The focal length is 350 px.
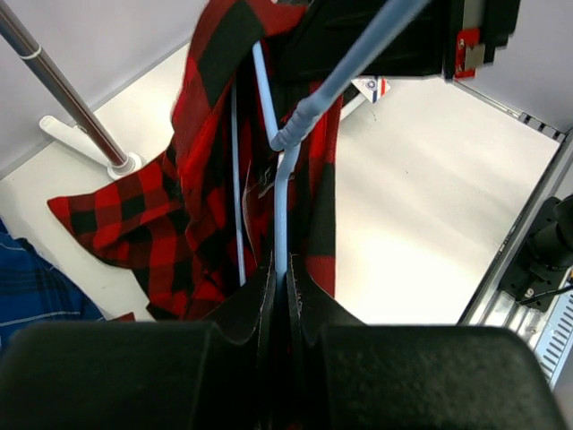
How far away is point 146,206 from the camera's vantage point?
524 mm

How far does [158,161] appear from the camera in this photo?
1.787 feet

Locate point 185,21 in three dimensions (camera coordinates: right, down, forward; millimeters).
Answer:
(-212, -409, 717)

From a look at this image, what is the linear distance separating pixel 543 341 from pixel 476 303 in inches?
3.88

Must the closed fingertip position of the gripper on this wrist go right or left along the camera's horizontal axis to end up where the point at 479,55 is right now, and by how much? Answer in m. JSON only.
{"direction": "right", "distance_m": 0.077}

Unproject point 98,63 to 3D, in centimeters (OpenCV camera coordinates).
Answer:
(-34.0, -27.8, 61.9)

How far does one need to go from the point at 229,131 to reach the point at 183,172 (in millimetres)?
32

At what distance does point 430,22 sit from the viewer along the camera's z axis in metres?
0.140

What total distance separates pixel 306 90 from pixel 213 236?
98 mm

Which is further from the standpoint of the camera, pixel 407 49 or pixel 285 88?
pixel 285 88

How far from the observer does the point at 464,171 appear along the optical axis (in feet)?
1.992

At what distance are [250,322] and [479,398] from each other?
0.180ft

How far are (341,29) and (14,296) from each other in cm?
48.6

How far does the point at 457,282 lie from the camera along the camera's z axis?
52.3cm

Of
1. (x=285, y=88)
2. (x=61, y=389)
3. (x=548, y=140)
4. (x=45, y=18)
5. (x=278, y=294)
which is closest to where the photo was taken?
(x=61, y=389)

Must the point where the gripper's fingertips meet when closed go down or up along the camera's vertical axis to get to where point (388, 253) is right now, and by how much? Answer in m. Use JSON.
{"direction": "down", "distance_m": 0.034}

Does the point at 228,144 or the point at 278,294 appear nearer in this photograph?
the point at 278,294

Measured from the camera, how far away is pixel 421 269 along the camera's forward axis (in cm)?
53.0

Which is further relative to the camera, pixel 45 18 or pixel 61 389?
pixel 45 18

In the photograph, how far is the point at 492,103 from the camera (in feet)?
2.263

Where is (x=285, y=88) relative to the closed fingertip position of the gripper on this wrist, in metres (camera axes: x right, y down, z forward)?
(0.001, -0.085, 0.027)

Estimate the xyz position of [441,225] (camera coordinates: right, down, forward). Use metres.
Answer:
(0.249, 0.011, 0.562)

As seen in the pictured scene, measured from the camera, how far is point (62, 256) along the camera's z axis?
52.1 cm

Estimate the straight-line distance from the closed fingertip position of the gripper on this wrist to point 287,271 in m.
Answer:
0.029

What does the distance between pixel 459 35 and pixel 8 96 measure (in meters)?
0.652

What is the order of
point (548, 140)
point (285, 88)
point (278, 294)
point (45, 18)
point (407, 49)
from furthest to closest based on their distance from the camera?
point (548, 140) > point (45, 18) > point (285, 88) > point (407, 49) > point (278, 294)

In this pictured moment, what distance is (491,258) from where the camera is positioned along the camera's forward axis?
54.2 centimetres
